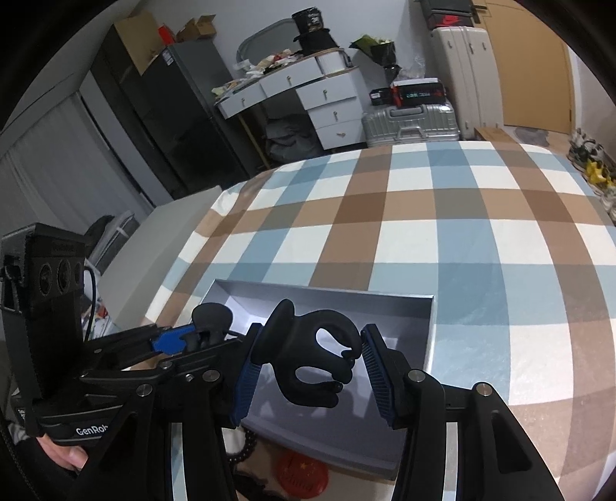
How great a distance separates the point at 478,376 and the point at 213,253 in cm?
38.9

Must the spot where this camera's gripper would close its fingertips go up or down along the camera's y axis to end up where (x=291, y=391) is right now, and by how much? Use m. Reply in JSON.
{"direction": "down", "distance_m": 0.020}

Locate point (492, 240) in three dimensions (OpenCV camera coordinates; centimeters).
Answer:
(17.7, -2.8, 18.8)

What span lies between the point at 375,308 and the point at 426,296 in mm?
37

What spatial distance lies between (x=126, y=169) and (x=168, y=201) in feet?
2.614

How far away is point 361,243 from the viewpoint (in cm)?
25.6

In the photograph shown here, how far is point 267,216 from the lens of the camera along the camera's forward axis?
0.377m

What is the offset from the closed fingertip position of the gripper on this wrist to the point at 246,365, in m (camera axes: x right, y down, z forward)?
(-0.028, 0.001, -0.046)

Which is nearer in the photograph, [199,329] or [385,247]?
[199,329]

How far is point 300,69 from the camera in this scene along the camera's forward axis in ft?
3.245

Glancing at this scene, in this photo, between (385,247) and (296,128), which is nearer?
(385,247)

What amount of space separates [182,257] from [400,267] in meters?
0.366

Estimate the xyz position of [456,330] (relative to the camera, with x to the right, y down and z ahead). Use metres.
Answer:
(0.108, 0.048, 0.155)

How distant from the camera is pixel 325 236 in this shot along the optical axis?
0.936 feet

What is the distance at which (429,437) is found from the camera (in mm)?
47

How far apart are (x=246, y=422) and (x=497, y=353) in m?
0.182

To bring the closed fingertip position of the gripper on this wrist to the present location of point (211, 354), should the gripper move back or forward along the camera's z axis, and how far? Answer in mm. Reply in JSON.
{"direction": "back", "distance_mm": 18}

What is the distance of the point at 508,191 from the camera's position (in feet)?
0.707

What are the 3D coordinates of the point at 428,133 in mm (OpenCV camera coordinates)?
(531, -629, 894)

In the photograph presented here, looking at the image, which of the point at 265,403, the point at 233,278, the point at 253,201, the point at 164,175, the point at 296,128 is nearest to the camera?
the point at 265,403

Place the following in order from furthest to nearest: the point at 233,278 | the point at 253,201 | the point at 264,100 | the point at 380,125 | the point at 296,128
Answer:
the point at 296,128, the point at 264,100, the point at 380,125, the point at 253,201, the point at 233,278

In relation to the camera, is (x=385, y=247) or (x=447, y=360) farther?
(x=385, y=247)

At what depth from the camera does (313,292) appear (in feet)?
0.515

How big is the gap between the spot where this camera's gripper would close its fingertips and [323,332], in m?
0.073

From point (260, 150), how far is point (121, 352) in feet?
6.100

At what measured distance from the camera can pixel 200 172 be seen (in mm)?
1894

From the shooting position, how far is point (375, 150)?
1.304 ft
